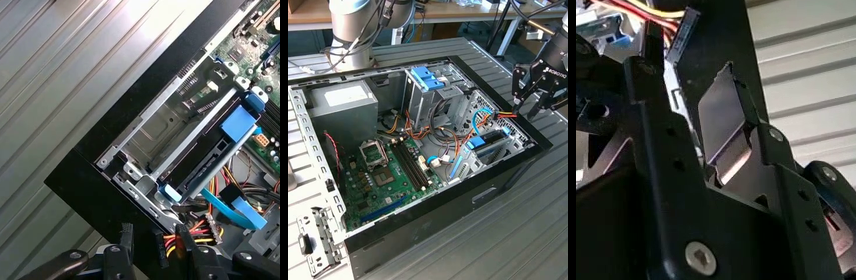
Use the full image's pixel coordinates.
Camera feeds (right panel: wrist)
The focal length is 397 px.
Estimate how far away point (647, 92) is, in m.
0.103
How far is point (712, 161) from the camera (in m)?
0.132
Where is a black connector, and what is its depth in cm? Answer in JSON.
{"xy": [683, 36], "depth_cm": 15.1}
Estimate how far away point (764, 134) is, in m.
0.117
